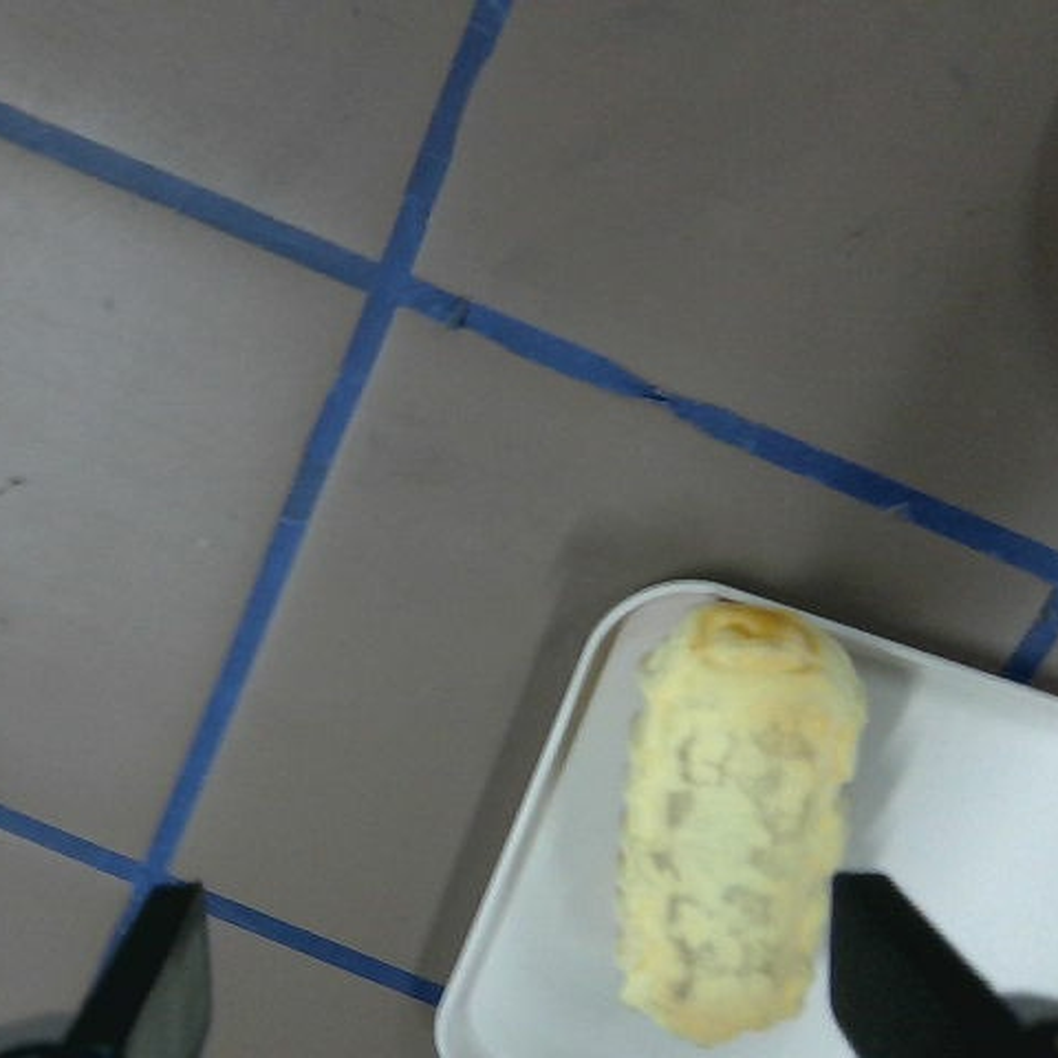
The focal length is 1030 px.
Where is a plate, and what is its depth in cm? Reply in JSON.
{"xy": [992, 794], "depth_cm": 34.1}
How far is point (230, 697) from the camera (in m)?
0.361
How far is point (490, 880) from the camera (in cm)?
37.1
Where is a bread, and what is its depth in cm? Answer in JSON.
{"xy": [748, 728], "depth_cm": 29.3}
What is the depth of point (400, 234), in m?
0.312
